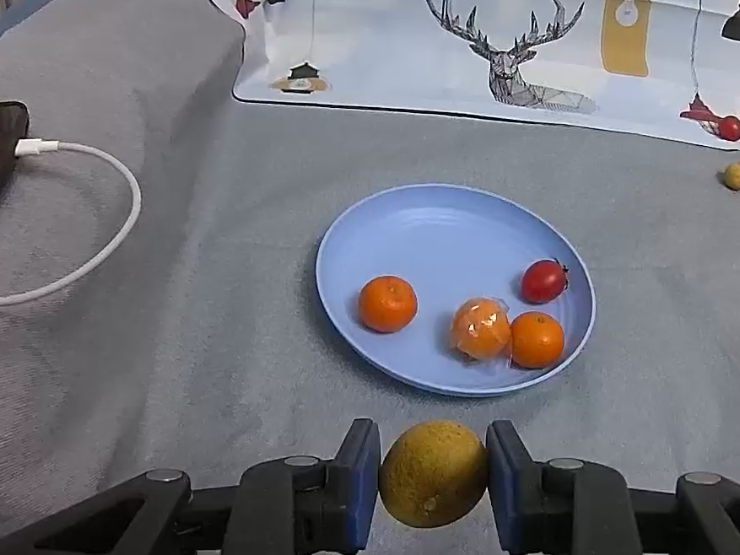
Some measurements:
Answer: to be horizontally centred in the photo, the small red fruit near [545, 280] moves left.
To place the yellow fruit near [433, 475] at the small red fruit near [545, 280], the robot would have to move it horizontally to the right in the image.
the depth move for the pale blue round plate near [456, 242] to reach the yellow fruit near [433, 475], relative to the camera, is closer
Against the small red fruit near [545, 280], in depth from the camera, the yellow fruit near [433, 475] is closer.
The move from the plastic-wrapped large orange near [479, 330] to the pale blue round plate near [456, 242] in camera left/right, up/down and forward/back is 12 mm left, 59 mm up and 89 mm forward.
